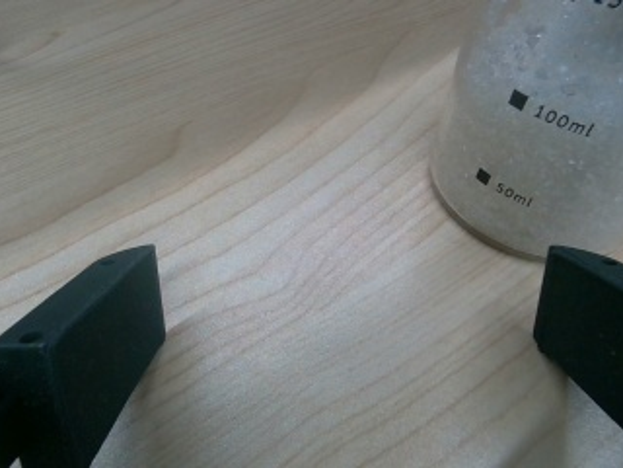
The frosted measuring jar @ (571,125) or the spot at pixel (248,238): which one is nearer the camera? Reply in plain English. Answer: It looks like the frosted measuring jar @ (571,125) is nearer.
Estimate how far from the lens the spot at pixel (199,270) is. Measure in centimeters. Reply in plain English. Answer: Looks like 13.8 cm.
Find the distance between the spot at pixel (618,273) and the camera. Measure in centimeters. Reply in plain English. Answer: About 7.8 cm from the camera.
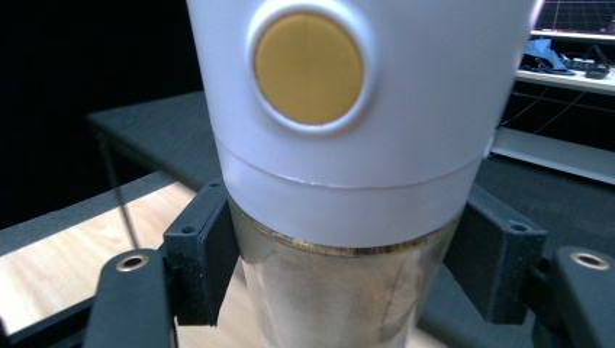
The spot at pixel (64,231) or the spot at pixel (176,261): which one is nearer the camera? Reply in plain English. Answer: It looks like the spot at pixel (176,261) is nearer.
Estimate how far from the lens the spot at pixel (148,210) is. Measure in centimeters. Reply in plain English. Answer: Looks like 47.4 cm.
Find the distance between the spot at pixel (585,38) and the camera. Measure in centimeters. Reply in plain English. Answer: About 179.5 cm from the camera.
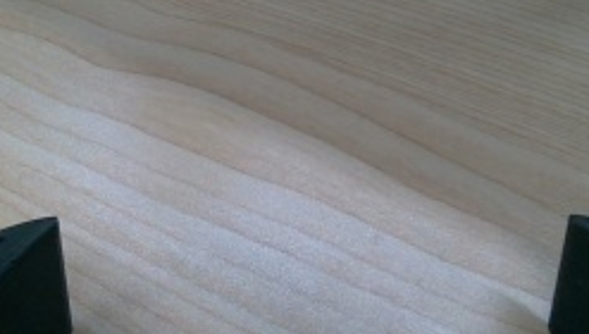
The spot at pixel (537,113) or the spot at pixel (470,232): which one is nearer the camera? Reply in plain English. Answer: It looks like the spot at pixel (470,232) is nearer.
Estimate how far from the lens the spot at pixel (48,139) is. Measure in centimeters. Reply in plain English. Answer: Looks like 11.2 cm.
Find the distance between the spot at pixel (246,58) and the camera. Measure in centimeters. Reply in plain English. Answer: About 13.4 cm from the camera.
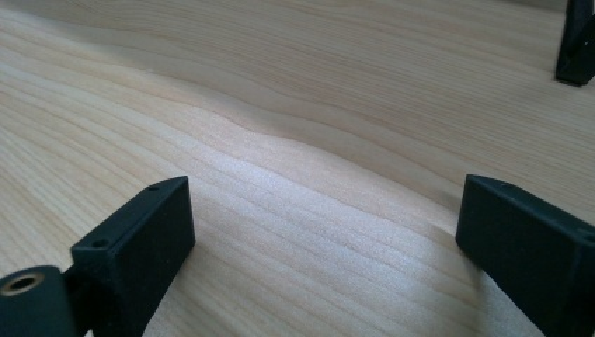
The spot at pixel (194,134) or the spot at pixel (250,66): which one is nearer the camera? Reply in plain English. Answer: It looks like the spot at pixel (194,134) is nearer.
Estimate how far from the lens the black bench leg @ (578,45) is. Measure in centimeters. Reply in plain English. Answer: Looks like 12.8 cm.
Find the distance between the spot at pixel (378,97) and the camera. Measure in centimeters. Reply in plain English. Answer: About 13.4 cm from the camera.
